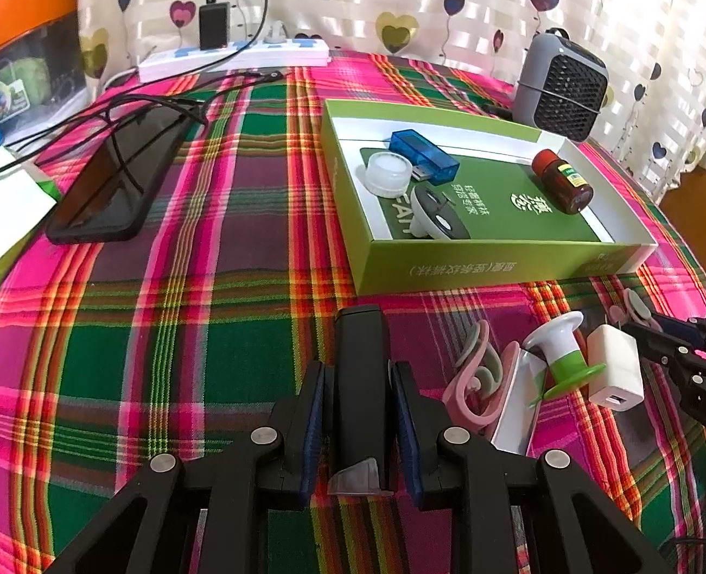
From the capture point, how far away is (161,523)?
45 mm

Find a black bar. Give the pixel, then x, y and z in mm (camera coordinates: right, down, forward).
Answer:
(360, 351), at (3, 21, 111)

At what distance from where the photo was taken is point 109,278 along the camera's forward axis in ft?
0.457

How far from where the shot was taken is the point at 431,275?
14.8cm

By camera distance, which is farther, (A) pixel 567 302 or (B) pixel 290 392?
(A) pixel 567 302

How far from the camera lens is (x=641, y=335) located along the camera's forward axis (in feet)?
0.474

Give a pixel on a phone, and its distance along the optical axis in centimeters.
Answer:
(112, 177), 17.4 centimeters

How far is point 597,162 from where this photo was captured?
34.2 centimetres

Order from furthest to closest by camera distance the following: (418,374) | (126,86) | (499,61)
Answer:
(499,61)
(126,86)
(418,374)

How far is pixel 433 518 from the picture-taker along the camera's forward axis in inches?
3.89

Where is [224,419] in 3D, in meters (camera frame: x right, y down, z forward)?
(-0.048, 0.050, 0.112)

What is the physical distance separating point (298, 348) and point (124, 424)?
0.081 meters

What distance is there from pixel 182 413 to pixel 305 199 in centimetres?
13.3

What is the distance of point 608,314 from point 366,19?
20.03 inches

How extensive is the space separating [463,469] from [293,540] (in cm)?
6.8

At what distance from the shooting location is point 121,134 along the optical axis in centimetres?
20.6

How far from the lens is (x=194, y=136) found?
8.80 inches

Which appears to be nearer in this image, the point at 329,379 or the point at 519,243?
the point at 329,379

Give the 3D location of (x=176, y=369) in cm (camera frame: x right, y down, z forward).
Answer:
(-7.2, 3.3, 12.0)
